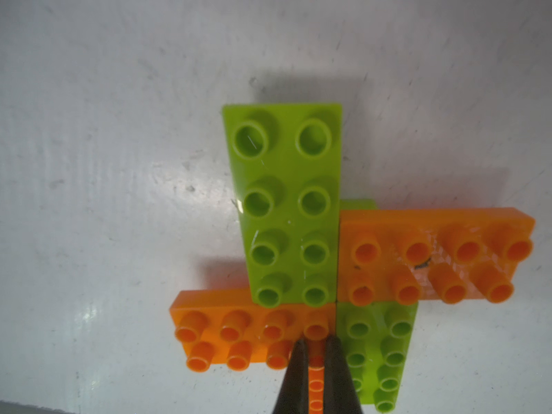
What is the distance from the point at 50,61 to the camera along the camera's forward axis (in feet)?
0.254

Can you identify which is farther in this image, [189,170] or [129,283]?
[129,283]

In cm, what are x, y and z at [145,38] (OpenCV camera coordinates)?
(-3.9, -4.8, 7.4)

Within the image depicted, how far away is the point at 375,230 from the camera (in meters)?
0.074

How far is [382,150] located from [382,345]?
0.075 metres

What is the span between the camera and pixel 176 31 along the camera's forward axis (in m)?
0.073

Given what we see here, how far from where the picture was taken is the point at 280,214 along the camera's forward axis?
0.239 ft

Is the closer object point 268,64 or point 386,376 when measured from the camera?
point 268,64

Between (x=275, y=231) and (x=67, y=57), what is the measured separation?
8.2cm

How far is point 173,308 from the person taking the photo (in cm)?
9.4

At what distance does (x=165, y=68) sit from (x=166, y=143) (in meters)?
0.022

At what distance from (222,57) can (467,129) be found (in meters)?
0.089

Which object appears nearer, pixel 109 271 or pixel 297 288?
pixel 297 288

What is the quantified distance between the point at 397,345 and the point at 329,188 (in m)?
0.072

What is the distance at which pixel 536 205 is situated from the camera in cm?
9.1

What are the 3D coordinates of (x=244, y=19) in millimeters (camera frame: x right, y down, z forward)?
(-9, -52, 71)

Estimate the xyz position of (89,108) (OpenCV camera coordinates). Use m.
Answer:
(-0.062, -0.031, 0.082)

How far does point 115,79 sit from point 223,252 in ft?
0.224

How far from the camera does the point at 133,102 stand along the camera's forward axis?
8.1 cm

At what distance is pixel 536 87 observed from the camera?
0.075 meters

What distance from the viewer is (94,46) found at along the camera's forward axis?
0.247 feet
